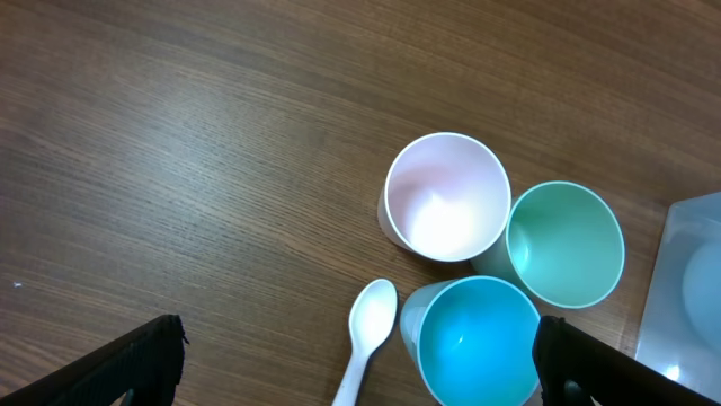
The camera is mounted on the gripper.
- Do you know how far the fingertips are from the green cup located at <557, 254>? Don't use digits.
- twenty-two centimetres
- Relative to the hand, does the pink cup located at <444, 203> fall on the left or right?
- right
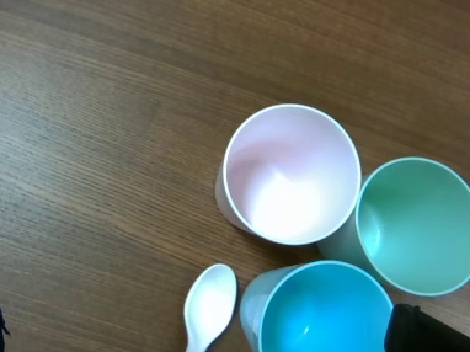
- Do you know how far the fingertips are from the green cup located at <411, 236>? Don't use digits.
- twenty-two centimetres
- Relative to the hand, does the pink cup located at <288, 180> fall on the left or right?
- right
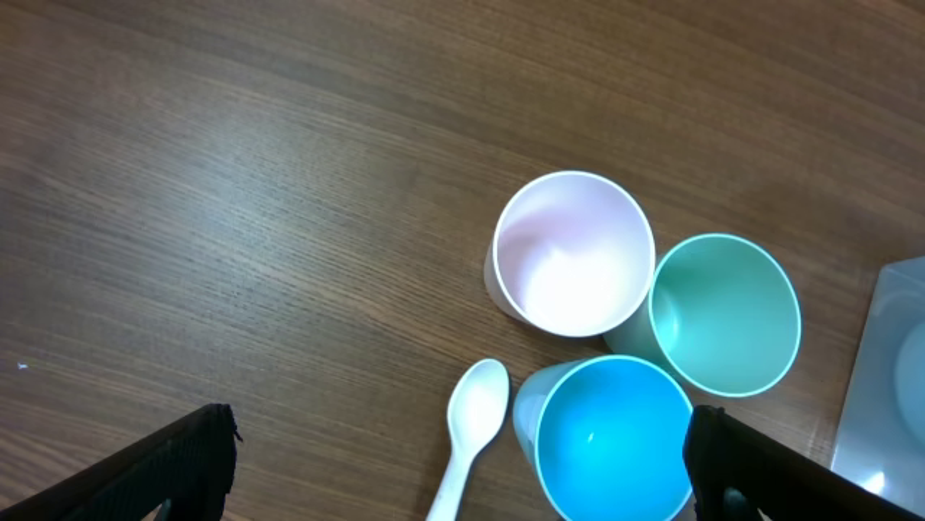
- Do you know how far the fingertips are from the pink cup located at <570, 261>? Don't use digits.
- twenty-one centimetres
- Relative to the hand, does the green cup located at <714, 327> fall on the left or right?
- right
